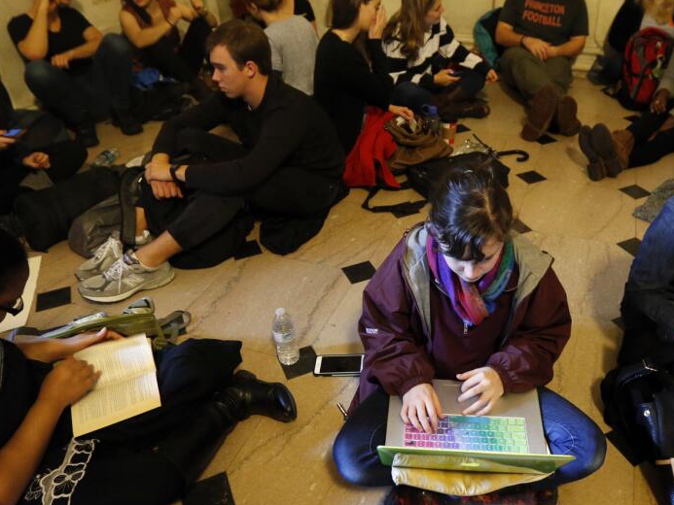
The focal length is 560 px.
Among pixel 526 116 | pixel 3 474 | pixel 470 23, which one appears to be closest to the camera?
pixel 3 474

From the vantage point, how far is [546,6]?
4359 mm

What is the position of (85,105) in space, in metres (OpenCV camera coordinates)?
(-1.80, -1.07, 4.25)

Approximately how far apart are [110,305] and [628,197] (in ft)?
9.28

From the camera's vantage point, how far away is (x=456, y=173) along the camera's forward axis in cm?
142

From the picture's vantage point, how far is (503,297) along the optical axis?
61.1 inches

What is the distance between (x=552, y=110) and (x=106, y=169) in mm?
2865

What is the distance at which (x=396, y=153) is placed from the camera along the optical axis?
11.0ft

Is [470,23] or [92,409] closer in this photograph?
[92,409]

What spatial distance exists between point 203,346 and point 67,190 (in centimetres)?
161

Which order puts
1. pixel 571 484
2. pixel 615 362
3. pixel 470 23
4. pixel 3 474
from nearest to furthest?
pixel 3 474
pixel 571 484
pixel 615 362
pixel 470 23

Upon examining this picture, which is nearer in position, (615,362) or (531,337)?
(531,337)

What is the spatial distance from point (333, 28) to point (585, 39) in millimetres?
2566

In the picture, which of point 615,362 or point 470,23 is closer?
point 615,362

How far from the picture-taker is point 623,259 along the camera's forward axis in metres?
2.61

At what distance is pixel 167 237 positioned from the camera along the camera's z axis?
273 cm

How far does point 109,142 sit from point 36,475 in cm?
310

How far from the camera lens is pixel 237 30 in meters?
2.51

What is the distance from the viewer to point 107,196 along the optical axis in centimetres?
315

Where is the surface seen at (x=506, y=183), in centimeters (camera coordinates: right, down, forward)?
(98, -40, 312)

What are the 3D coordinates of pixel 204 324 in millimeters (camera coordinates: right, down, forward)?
(-554, 309, 2464)

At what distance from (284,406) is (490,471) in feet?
2.47

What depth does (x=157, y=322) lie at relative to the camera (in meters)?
2.07
